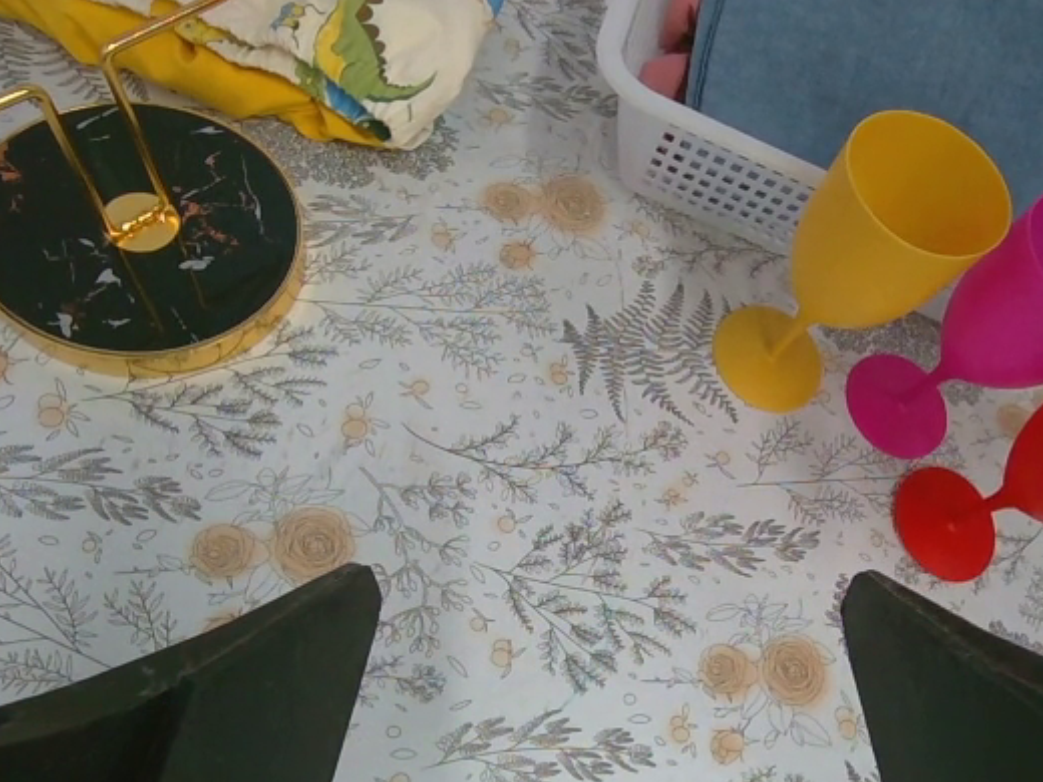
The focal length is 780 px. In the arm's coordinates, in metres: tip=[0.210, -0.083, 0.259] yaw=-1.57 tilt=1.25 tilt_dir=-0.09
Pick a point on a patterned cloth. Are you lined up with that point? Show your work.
Patterned cloth: at (608, 758)
Going straight down, the gripper lands at: (465, 705)
Offset right in the picture ≈ 0.072 m
Offset up in the picture ≈ -0.023 m
Picture right, in the arm's axes = (cos(yaw), sin(yaw)) = (cos(-1.57), sin(-1.57)) = (0.001, -1.000)
Picture up, in the arm's axes = (-sin(yaw), cos(yaw)) = (1.000, 0.001)
Move = offset right × picture right + offset up × picture up = 0.072 × (0.001, -1.000) + (-0.023) × (1.000, 0.001) = (-0.023, -0.072) m
Goal = tip + move = (0.210, -0.083) + (-0.023, -0.072) = (0.187, -0.155) m
Length of the move = √((-0.023)² + (-0.072)²) = 0.076 m
Lined up (within 0.02 m)? 0.076 ≥ 0.02, so no
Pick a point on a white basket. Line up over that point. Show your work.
White basket: at (684, 159)
Going straight down, the gripper lands at: (465, 705)
Offset right in the picture ≈ 0.096 m
Offset up in the picture ≈ 0.300 m
Picture right, in the arm's axes = (cos(yaw), sin(yaw)) = (cos(-1.57), sin(-1.57)) = (0.001, -1.000)
Picture up, in the arm's axes = (-sin(yaw), cos(yaw)) = (1.000, 0.001)
Move = offset right × picture right + offset up × picture up = 0.096 × (0.001, -1.000) + 0.300 × (1.000, 0.001) = (0.300, -0.096) m
Goal = tip + move = (0.210, -0.083) + (0.300, -0.096) = (0.510, -0.179) m
Length of the move = √(0.300² + (-0.096)²) = 0.315 m
Lined up before moving (within 0.02 m)? 0.315 ≥ 0.02, so no
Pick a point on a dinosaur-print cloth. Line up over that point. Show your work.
Dinosaur-print cloth: at (386, 63)
Going straight down, the gripper lands at: (465, 705)
Offset right in the picture ≈ -0.073 m
Offset up in the picture ≈ 0.337 m
Picture right, in the arm's axes = (cos(yaw), sin(yaw)) = (cos(-1.57), sin(-1.57)) = (0.001, -1.000)
Picture up, in the arm's axes = (-sin(yaw), cos(yaw)) = (1.000, 0.001)
Move = offset right × picture right + offset up × picture up = -0.073 × (0.001, -1.000) + 0.337 × (1.000, 0.001) = (0.337, 0.073) m
Goal = tip + move = (0.210, -0.083) + (0.337, 0.073) = (0.547, -0.010) m
Length of the move = √(0.337² + 0.073²) = 0.345 m
Lined up before moving (within 0.02 m)? 0.345 ≥ 0.02, so no
